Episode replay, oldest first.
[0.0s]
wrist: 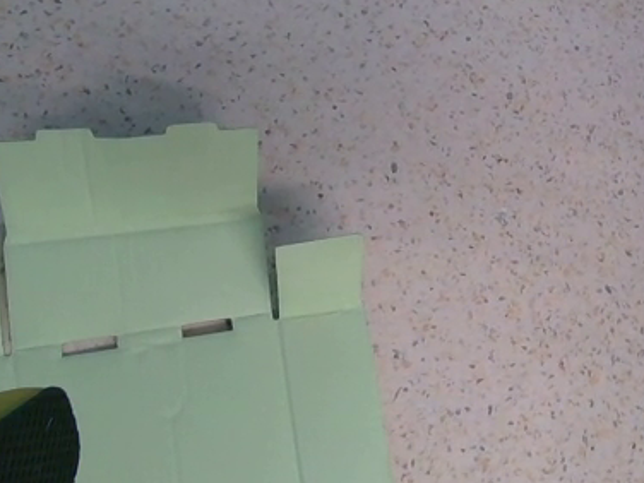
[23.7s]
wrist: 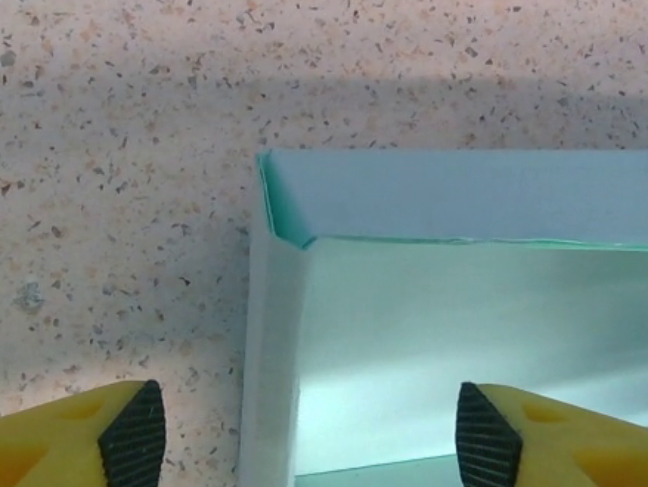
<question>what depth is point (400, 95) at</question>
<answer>0.196 m</answer>
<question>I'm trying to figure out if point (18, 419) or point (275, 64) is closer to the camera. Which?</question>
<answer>point (18, 419)</answer>
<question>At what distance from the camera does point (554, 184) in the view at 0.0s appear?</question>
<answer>0.354 m</answer>
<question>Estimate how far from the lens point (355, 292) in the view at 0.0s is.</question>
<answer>0.294 m</answer>
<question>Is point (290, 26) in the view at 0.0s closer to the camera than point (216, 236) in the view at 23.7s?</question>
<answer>no</answer>
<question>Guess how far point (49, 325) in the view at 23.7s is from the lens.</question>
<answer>0.159 m</answer>
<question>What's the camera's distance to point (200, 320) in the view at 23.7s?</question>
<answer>0.170 m</answer>
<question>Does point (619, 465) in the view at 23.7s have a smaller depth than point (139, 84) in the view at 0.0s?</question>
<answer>yes</answer>
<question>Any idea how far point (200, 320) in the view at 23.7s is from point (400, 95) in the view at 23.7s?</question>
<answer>0.100 m</answer>
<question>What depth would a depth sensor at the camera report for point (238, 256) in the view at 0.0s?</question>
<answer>0.293 m</answer>
